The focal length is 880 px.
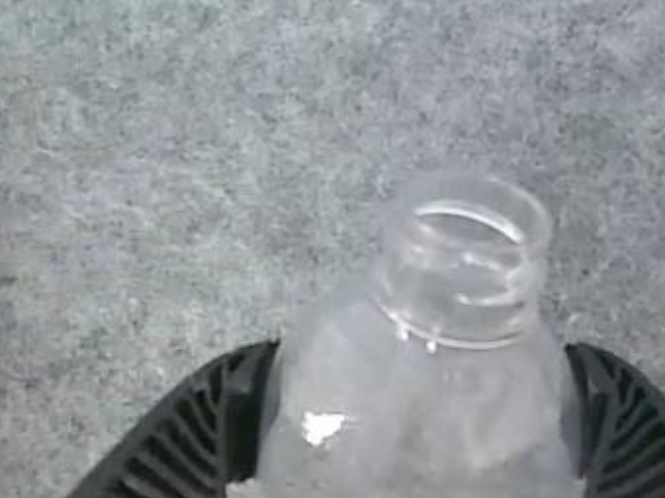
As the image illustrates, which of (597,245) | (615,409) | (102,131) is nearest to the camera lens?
(615,409)

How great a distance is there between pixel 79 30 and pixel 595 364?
181 mm

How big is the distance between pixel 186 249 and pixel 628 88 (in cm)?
12.0

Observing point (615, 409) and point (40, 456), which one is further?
point (40, 456)

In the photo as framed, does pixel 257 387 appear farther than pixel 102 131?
No

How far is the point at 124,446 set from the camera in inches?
4.28

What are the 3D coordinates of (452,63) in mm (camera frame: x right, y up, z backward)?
(31, 49, -229)

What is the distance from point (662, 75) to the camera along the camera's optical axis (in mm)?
219

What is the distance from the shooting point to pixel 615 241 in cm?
20.9

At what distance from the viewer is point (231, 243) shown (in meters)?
0.225

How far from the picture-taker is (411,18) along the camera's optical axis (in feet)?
0.770

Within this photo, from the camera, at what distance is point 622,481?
0.102 metres

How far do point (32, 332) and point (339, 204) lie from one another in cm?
8.1

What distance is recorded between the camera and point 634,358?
0.658ft

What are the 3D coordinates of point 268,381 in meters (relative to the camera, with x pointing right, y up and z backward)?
(-0.009, -0.020, -0.133)

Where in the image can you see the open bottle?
(417, 434)

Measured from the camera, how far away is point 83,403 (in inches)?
8.71
